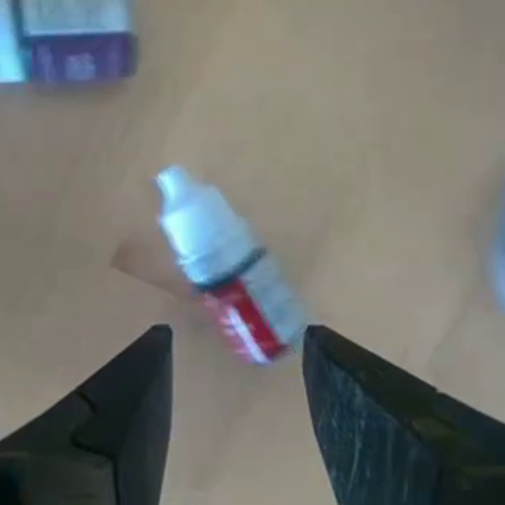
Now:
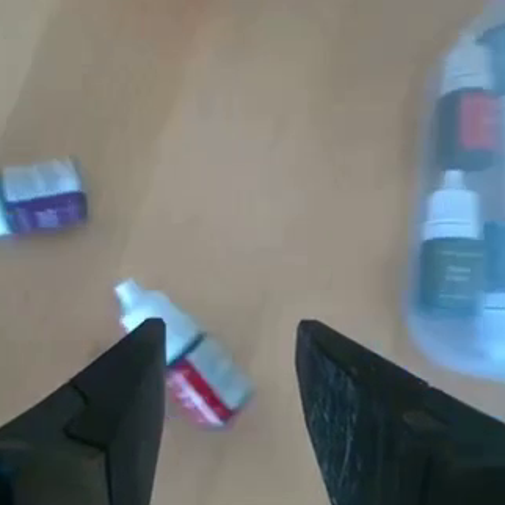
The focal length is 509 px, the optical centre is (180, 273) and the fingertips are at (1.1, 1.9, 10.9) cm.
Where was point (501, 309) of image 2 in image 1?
out of view
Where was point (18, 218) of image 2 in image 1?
[38, 61]
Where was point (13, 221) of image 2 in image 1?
[31, 64]
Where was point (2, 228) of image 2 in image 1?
[15, 71]
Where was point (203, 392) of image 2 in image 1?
[250, 321]
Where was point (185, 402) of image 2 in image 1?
[228, 330]
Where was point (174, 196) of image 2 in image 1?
[246, 62]
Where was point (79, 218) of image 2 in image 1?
[120, 73]
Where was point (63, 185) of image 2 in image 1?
[107, 21]
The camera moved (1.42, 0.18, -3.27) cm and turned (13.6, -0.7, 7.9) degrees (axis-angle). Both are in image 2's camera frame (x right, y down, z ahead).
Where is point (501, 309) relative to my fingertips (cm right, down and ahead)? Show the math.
Match in image 1: out of view, so can't triangulate
Depth by eye ≈ 16.0 cm
Right of the camera = (x − centre x) × depth ÷ focal length = (501 − 180) × 16.0 ÷ 509 = 10.1 cm
Down from the camera = (y − centre y) × depth ÷ focal length = (309 − 273) × 16.0 ÷ 509 = 1.1 cm
Offset = (right, down, depth) − fingertips = (10.1, 1.1, 16.0) − (1.1, 1.9, 10.9) = (9.0, -0.8, 5.1) cm
Between the fingers? no
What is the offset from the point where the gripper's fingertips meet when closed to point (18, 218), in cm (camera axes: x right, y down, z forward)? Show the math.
Match in image 1: (38, 61)
Lens distortion: small
With the camera's turn undone = (38, 61) rotated by (-13.6, 0.7, -7.9) degrees = (35, 212)
Parallax in x = 35 − 18 = 17 px
Pixels from centre = 35 − 180 = -145 px
Depth = (focal length × move right − pixels from centre × move ahead) ÷ parallax = (509 × 1.42 − (-145) × (-3.27)) ÷ 17 = (722.78 − 474.15) ÷ 17 = 248.63 ÷ 17 = 14.6 cm
Right of the camera = (x − centre x) × depth ÷ focal length = (18 − 180) × 14.6 ÷ 509 = -4.6 cm
Down from the camera = (y − centre y) × depth ÷ focal length = (218 − 273) × 14.6 ÷ 509 = -1.6 cm
Offset = (right, down, depth) − fingertips = (-4.6, -1.6, 14.6) − (1.1, 1.9, 10.9) = (-5.7, -3.5, 3.7) cm
Between the fingers? no
